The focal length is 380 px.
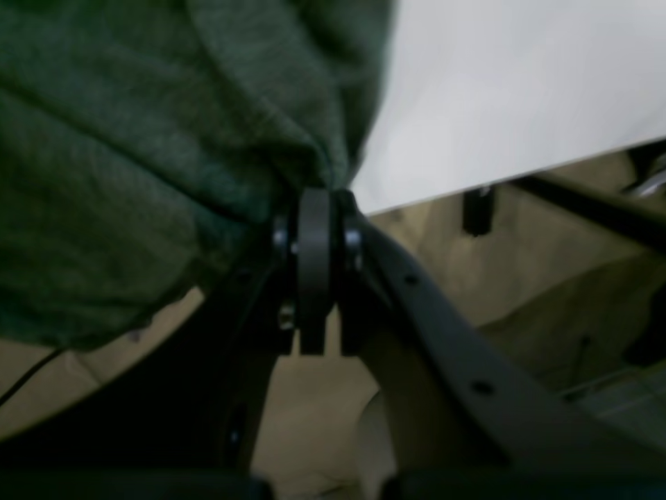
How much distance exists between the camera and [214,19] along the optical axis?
107 millimetres

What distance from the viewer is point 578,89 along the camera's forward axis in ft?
0.579

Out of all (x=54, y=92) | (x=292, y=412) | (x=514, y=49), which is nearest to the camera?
(x=54, y=92)

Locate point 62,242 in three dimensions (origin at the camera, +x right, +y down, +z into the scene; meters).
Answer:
(-0.086, -0.002, 0.119)

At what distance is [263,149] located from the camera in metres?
0.119

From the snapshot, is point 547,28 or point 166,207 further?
point 547,28

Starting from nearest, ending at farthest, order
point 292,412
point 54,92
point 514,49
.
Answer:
point 54,92 < point 514,49 < point 292,412

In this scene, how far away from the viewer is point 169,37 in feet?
0.357

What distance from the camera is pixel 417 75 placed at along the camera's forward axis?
151 millimetres

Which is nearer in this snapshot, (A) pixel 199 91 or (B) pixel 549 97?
(A) pixel 199 91

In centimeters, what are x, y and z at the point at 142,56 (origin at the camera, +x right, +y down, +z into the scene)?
(-5.5, -5.6, 10.9)

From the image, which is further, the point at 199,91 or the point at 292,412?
the point at 292,412

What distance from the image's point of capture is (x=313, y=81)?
4.48 inches

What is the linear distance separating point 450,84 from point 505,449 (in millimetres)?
145

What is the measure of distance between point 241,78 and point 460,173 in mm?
109

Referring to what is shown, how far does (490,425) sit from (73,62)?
0.132 m

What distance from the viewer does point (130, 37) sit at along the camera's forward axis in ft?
0.352

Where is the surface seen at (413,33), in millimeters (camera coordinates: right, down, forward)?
(30, -81, 144)

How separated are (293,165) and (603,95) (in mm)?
161

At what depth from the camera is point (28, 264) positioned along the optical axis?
0.120 m

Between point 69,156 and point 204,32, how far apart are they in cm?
5.3

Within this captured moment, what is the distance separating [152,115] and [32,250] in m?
0.058

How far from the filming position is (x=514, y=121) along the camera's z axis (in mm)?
173
